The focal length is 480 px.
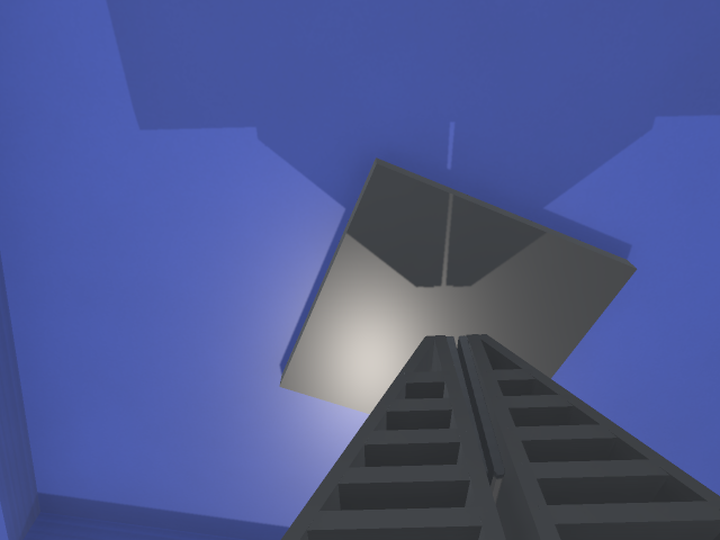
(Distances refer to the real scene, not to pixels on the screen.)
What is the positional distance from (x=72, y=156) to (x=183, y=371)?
0.062 m

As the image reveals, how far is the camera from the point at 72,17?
9.0cm

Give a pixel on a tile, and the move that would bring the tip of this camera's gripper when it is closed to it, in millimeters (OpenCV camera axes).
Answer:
(442,284), offset (-1, -15, 10)

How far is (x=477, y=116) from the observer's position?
100mm

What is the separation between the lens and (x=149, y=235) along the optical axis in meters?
0.112

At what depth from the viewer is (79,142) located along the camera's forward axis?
0.332 feet

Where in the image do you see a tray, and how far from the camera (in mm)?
[231,182], 106 mm

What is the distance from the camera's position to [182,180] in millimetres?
105

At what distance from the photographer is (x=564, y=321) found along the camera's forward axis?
11.9cm

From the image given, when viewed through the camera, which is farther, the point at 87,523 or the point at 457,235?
the point at 87,523

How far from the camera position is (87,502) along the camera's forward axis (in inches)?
6.21

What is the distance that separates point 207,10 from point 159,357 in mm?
87

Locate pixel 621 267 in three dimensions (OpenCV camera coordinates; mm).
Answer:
(60, -1, 111)

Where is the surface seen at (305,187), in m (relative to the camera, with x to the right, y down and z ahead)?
(-0.012, -0.019, 0.106)

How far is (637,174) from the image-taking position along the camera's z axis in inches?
4.17

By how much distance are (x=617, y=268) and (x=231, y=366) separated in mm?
101

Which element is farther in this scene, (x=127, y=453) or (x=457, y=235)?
(x=127, y=453)

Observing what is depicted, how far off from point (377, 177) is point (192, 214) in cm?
4.4
